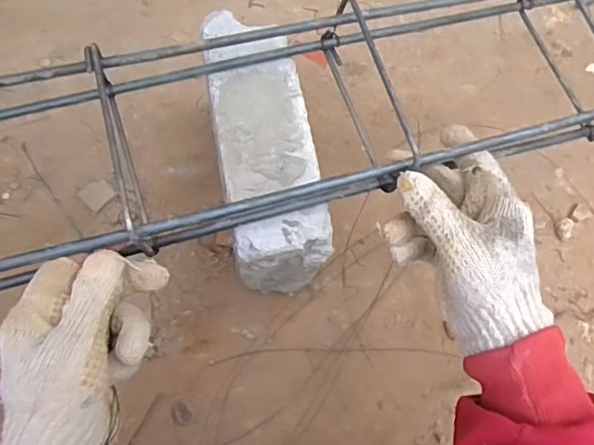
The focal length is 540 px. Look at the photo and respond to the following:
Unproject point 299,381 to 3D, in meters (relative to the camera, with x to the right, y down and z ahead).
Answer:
(0.003, 0.157, 0.570)

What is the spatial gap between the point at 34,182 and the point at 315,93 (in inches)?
13.77

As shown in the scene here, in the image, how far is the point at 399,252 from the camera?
0.386m

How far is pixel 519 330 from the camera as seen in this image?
13.01 inches

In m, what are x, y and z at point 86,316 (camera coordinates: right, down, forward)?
(-0.122, 0.053, 0.323)

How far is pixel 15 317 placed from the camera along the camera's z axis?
32.8cm

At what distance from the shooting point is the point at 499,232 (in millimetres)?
347

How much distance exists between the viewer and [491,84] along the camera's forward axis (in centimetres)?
68.2

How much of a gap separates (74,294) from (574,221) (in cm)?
54.5

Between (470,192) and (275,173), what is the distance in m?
0.143

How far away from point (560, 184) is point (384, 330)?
0.281 metres

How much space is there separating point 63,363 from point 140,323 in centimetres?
5.5

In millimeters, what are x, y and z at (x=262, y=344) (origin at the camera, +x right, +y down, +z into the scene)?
(-35, 122, 578)

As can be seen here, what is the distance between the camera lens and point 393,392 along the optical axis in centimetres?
57.2

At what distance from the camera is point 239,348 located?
57.8 cm

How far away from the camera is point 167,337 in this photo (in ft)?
1.956

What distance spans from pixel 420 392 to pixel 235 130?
0.333 meters

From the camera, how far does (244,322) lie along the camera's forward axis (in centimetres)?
59.0
